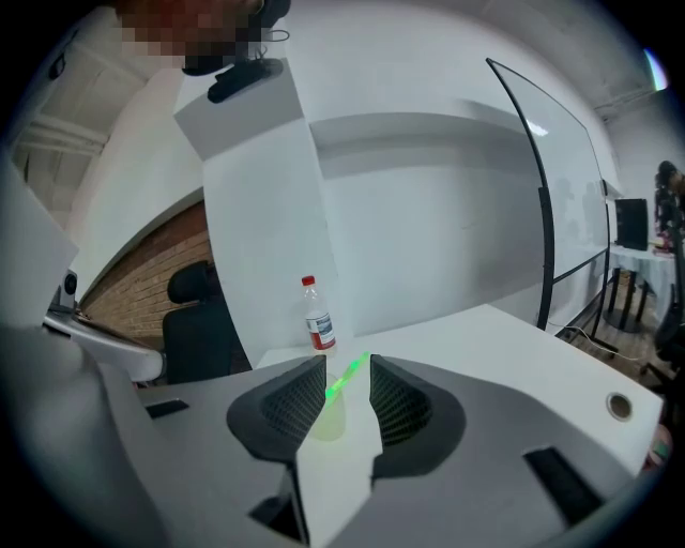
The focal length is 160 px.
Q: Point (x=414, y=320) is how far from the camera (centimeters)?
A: 64.1 cm.
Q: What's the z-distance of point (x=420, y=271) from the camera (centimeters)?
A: 60.9 cm.
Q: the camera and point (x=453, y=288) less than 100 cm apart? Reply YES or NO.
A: YES.
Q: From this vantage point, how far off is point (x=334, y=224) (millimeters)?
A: 591 mm.
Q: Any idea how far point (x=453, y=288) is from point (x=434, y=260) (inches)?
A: 6.2 in.
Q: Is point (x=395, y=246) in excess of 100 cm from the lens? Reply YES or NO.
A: NO.
